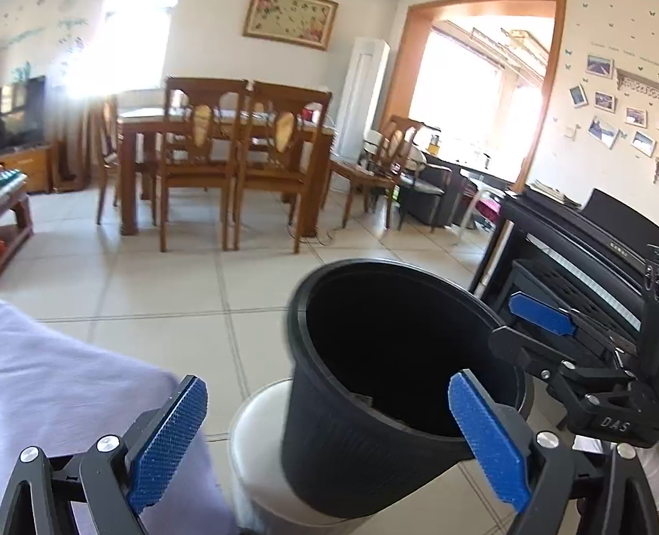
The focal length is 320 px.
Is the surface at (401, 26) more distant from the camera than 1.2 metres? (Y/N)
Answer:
Y.
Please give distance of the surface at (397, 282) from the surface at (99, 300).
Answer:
About 1.38 metres.
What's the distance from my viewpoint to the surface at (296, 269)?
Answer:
About 1.79 metres.
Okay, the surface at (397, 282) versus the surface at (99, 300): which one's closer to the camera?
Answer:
The surface at (397, 282).
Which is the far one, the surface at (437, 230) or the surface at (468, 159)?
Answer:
The surface at (468, 159).
